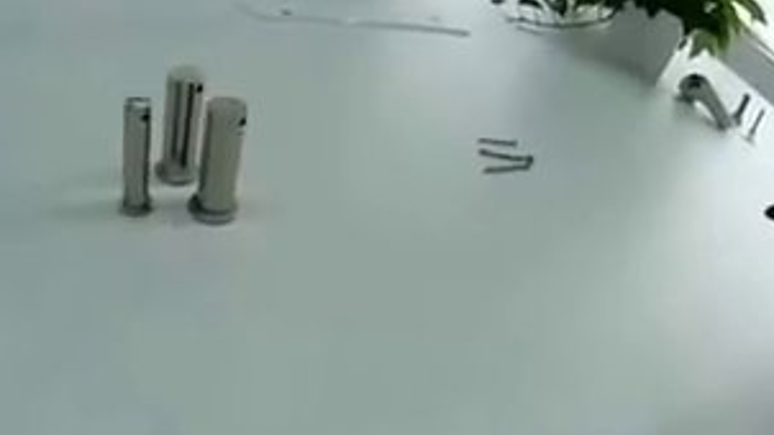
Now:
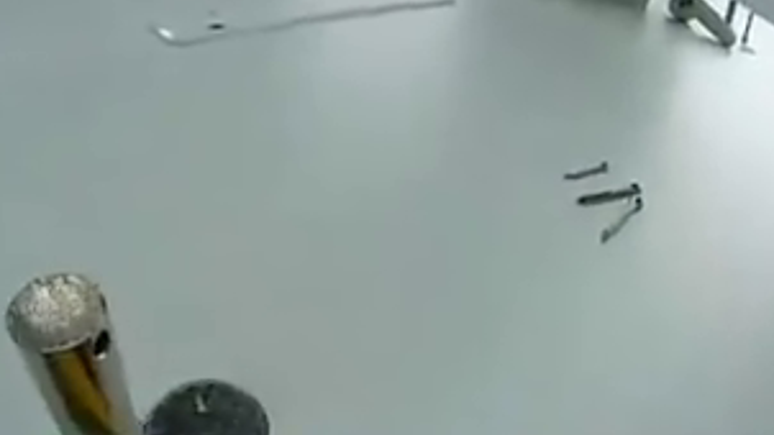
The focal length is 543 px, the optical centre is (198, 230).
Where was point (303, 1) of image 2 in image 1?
[359, 10]
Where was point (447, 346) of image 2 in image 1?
[355, 179]
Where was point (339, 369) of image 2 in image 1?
[294, 170]
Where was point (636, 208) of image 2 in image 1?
[522, 168]
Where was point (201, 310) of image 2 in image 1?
hidden
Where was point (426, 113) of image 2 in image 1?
[400, 88]
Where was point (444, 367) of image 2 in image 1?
[350, 185]
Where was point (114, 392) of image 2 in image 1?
[193, 116]
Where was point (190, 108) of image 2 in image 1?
[254, 52]
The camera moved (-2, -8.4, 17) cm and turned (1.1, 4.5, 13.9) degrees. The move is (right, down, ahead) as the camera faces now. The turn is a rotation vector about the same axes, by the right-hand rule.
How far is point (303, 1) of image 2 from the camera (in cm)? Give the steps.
Match in image 1: (359, 10)
Lens distortion: too large to triangulate
Estimated depth ≈ 42.8 cm
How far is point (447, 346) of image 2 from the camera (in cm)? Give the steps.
Match in image 1: (355, 179)
Lens distortion: too large to triangulate
Estimated depth ≈ 16.4 cm
